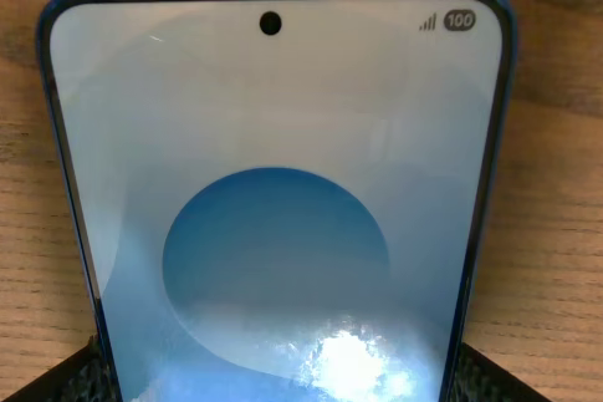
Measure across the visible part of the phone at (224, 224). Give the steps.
True span ≈ 7.6 cm
Endpoints: (76, 224), (481, 224)
Apparent span = 481 - 76 = 405 px
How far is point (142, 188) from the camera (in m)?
0.073
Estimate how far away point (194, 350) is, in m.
0.086
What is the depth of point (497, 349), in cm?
9.5
